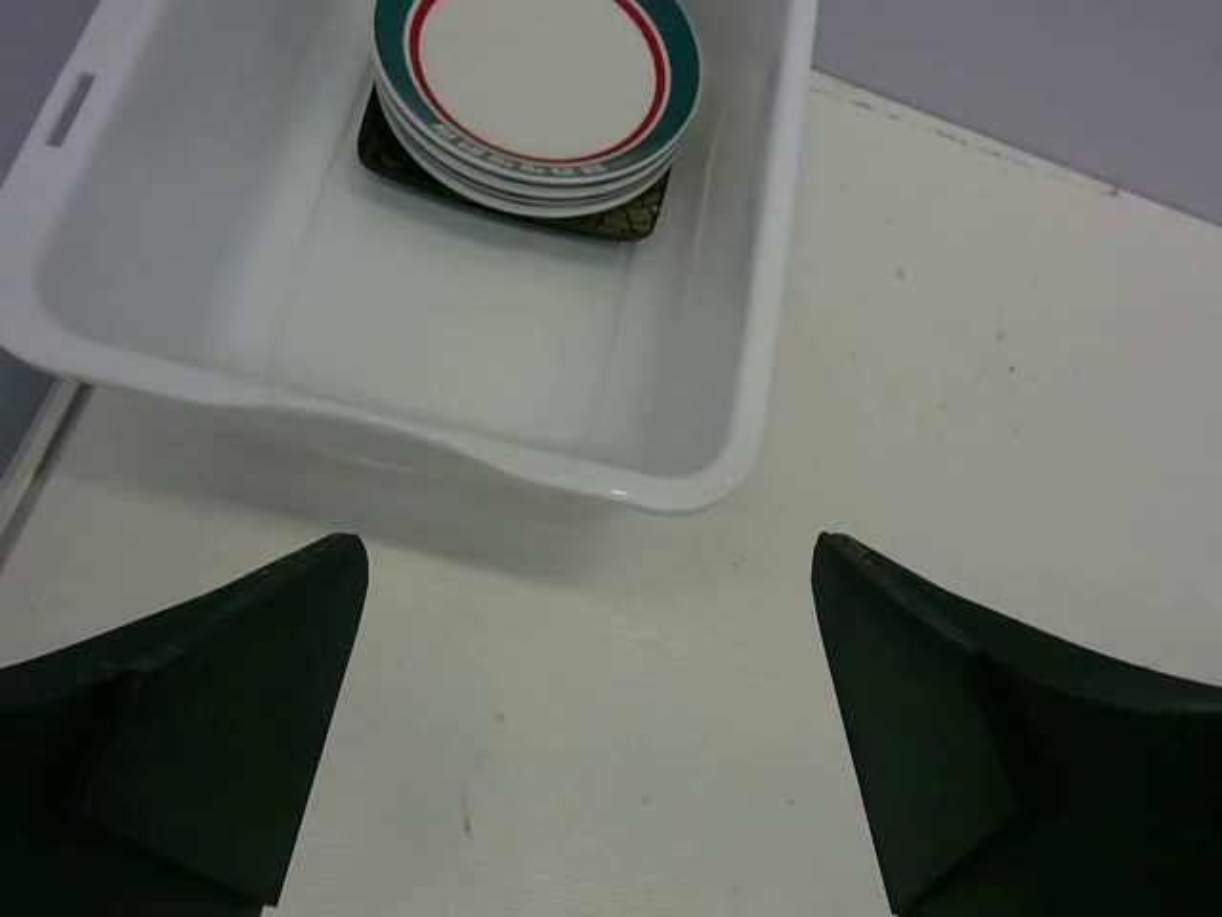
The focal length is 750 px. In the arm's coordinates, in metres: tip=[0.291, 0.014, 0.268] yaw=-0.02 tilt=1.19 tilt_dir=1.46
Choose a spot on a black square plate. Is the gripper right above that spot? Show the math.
Black square plate: pixel (388, 149)
Where the gripper would land: (501, 644)
Offset right in the image: about -0.080 m
Offset up in the image: about 0.279 m
Image right, in the arm's axes = (cos(yaw), sin(yaw)) = (cos(-0.02), sin(-0.02)) = (1.000, -0.020)
Image up, in the arm's axes = (-sin(yaw), cos(yaw)) = (0.020, 1.000)
Move = offset right * image right + offset up * image up = -0.080 * (1.000, -0.020) + 0.279 * (0.020, 1.000) = (-0.074, 0.281) m
Goal = tip + move = (0.291, 0.014) + (-0.074, 0.281) = (0.217, 0.295) m
Distance to move = sqrt((-0.074)^2 + 0.281^2) = 0.291 m
Lined up (within 0.02 m)? 0.291 >= 0.02, so no
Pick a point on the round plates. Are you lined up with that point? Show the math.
Round plates: pixel (541, 86)
Where the gripper would land: (501, 644)
Offset right in the image: about 0.007 m
Offset up in the image: about 0.326 m
Image right, in the arm's axes = (cos(yaw), sin(yaw)) = (cos(-0.02), sin(-0.02)) = (1.000, -0.020)
Image up, in the arm's axes = (-sin(yaw), cos(yaw)) = (0.020, 1.000)
Move = offset right * image right + offset up * image up = 0.007 * (1.000, -0.020) + 0.326 * (0.020, 1.000) = (0.014, 0.326) m
Goal = tip + move = (0.291, 0.014) + (0.014, 0.326) = (0.305, 0.340) m
Distance to move = sqrt(0.014^2 + 0.326^2) = 0.326 m
Lined up (within 0.02 m)? 0.326 >= 0.02, so no
